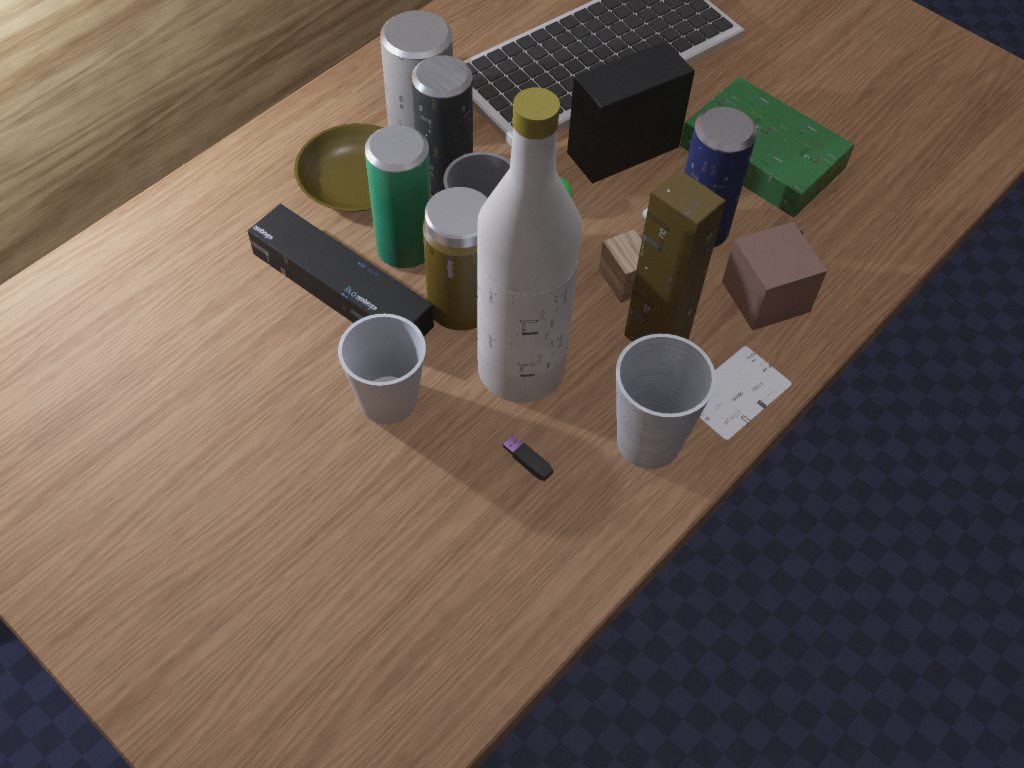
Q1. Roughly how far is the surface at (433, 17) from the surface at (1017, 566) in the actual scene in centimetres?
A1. 133.9 cm

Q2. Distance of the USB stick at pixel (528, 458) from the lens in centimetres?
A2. 91.7 cm

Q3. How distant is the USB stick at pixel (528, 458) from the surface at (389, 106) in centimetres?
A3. 38.9 cm

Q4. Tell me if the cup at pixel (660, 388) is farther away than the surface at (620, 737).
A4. no

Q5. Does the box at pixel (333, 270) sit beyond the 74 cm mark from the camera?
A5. yes

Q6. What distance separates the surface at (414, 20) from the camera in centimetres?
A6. 103.5 cm

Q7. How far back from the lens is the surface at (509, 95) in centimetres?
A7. 113.5 cm

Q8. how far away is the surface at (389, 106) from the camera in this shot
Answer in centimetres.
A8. 108.1 cm

